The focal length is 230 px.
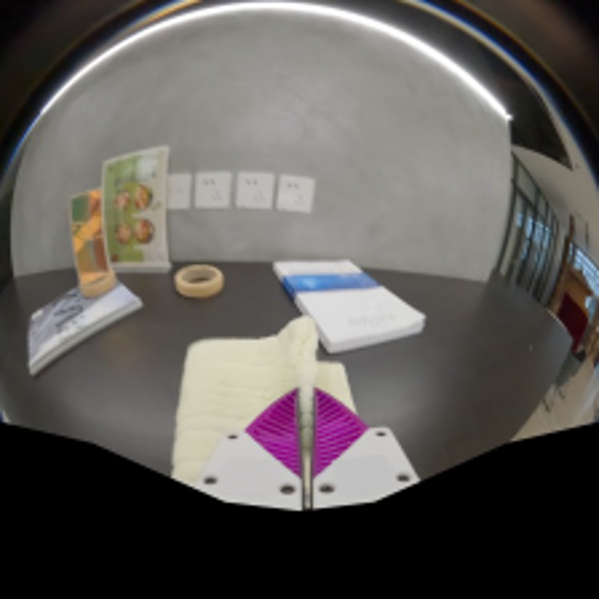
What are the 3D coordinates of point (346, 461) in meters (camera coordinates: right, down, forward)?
(0.018, 0.064, 0.074)

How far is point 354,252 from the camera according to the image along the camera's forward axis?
64.8 cm

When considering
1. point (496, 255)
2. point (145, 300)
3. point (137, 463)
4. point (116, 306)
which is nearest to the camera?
point (137, 463)

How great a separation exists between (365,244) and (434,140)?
43.5cm

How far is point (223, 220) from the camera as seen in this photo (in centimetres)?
53.9

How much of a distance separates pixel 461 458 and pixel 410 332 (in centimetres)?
25.9

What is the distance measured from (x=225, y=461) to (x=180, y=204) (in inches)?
22.80

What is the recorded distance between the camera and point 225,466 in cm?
7.0

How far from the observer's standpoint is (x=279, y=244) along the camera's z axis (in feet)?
1.961

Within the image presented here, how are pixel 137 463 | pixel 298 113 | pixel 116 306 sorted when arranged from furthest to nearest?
pixel 298 113
pixel 116 306
pixel 137 463

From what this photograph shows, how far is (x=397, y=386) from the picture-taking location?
0.285m

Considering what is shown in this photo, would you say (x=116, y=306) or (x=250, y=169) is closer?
(x=116, y=306)

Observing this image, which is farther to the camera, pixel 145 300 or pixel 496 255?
pixel 496 255

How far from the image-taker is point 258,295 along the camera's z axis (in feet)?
1.504

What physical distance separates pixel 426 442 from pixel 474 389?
0.505 feet

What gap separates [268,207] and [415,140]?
485 mm

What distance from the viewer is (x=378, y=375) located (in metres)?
0.301

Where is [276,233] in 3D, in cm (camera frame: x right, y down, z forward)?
(-5.9, -16.6, 58.2)

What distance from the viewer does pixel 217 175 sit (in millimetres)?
478

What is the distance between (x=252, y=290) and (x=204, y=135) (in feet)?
1.314

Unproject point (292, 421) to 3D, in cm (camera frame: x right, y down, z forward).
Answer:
(-0.4, 6.2, 10.8)

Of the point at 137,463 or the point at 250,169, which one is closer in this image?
the point at 137,463

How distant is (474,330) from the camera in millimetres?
432
